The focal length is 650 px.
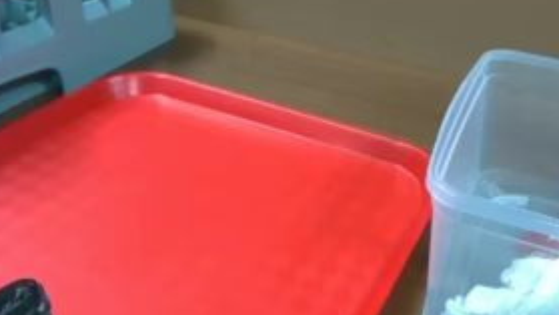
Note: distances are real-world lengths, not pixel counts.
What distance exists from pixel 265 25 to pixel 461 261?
1.432ft

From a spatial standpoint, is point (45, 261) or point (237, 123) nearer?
point (45, 261)

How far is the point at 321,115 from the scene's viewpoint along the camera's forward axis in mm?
539

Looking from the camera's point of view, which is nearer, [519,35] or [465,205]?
[465,205]

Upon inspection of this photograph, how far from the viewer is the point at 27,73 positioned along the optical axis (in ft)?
1.70

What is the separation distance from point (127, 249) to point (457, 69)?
0.36m

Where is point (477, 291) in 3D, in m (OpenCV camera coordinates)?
(0.095, 0.064, 0.311)

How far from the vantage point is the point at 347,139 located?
1.601ft

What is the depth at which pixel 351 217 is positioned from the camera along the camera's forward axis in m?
0.42

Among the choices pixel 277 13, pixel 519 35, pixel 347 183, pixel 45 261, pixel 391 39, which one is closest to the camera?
pixel 45 261

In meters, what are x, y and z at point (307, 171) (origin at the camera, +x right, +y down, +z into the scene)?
(0.021, 0.009, 0.464)

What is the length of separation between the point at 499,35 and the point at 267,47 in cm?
23.1

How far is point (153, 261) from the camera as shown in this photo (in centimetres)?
38.4

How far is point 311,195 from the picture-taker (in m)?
0.44

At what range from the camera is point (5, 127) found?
0.48 meters

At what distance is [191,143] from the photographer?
1.619 ft

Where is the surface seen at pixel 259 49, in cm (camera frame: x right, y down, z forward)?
(-1.9, -10.9, 65.2)

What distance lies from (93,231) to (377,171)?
7.50 inches

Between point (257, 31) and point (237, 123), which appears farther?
point (257, 31)

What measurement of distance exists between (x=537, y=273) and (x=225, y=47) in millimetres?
439

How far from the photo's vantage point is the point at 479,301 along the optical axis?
0.31 m

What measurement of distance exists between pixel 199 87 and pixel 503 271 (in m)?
0.32

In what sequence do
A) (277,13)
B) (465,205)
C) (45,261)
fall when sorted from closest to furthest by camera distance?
(465,205), (45,261), (277,13)
